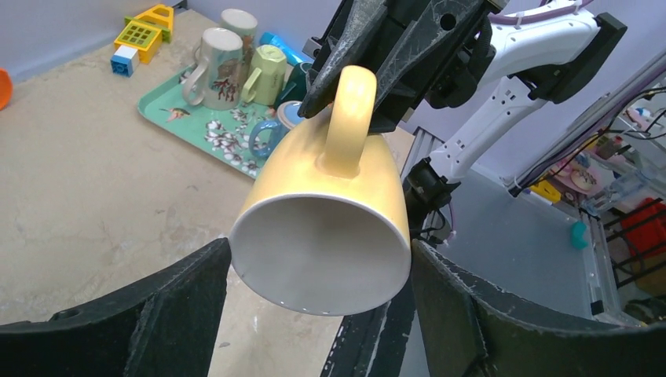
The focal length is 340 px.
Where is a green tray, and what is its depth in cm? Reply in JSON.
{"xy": [216, 129], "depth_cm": 68.0}
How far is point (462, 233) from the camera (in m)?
0.746
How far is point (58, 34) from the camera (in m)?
0.652
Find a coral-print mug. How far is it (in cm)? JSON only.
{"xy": [214, 78], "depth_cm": 65.7}
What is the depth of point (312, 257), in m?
0.177
